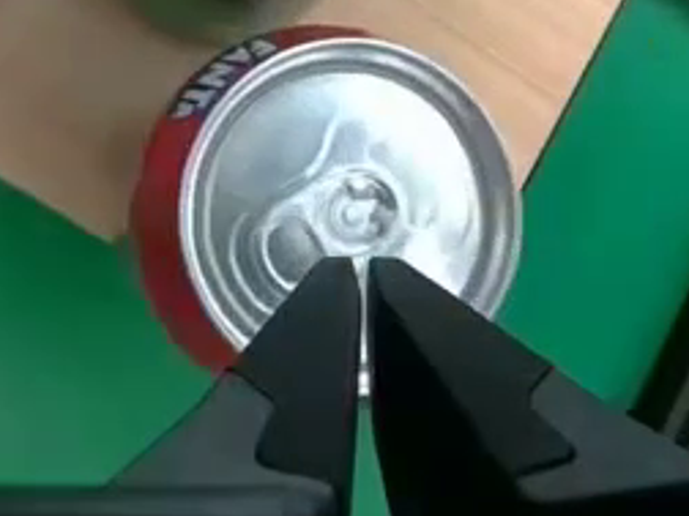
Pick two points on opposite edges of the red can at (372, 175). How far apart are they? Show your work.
Real size ≈ 5.7 cm
Edge pixels: (137, 225), (501, 149)
Apparent size = √((501 - 137)² + (225 - 149)²) = 372 px
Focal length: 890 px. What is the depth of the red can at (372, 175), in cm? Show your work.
Distance from the camera = focal length × real size / apparent size = 890 × 5.7 / 372 = 13.6 cm
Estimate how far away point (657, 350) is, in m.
0.330
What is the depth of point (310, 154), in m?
0.132
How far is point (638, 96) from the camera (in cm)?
33.6
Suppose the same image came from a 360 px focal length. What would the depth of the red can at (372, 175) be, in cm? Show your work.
Distance from the camera = focal length × real size / apparent size = 360 × 5.7 / 372 = 5.5 cm
